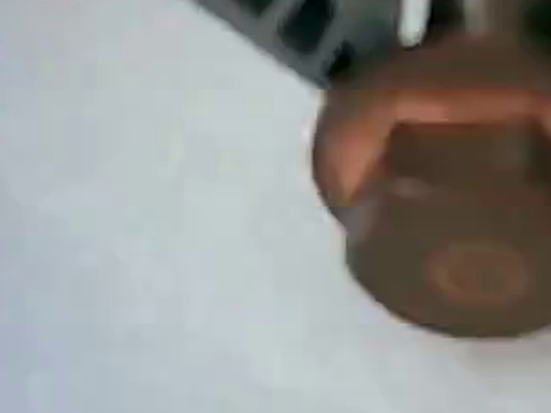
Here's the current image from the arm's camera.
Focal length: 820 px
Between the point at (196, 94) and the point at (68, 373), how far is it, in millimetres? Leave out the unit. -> 60
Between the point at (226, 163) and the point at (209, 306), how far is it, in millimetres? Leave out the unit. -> 29
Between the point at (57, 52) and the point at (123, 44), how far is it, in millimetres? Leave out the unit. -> 10
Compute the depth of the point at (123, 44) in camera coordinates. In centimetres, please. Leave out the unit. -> 13.8
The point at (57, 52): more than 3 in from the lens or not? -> yep
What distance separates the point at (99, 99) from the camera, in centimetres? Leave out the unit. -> 14.1
